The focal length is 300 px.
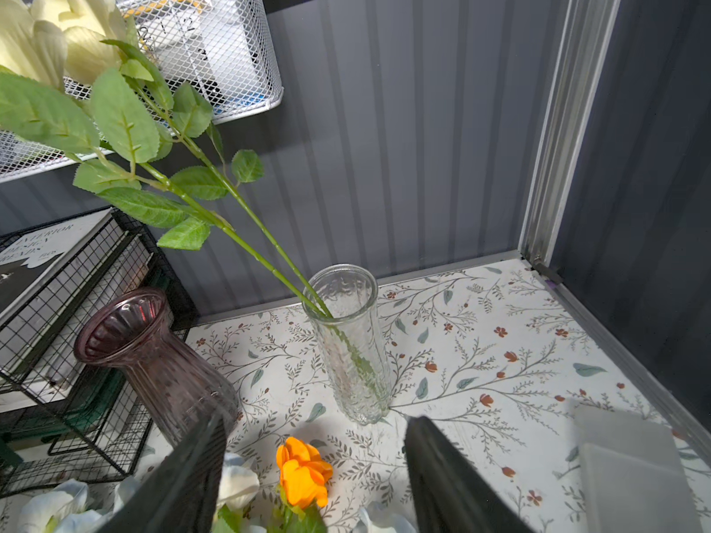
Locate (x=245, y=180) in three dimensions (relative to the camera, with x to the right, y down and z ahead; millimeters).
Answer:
(-110, -80, 282)

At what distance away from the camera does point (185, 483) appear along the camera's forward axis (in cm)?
6.0

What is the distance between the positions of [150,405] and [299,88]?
1.376 ft

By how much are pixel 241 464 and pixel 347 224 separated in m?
0.364

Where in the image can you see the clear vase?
(349, 345)

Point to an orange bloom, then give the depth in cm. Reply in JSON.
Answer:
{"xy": [302, 471], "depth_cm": 31.6}

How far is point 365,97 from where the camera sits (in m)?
0.417

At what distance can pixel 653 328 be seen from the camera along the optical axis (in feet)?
1.386

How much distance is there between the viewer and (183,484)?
0.194 feet

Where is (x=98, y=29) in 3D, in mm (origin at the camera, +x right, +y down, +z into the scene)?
(-176, -152, 180)

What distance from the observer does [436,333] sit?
49.2 cm

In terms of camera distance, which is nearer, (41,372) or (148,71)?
(148,71)

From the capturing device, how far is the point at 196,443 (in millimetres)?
71

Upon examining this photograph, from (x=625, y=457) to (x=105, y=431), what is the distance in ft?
1.911

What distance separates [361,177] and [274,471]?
1.330 ft

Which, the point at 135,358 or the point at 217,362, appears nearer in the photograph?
the point at 135,358

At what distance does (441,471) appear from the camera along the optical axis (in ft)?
0.257

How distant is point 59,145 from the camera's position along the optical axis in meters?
0.148

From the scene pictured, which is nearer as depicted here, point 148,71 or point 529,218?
point 148,71
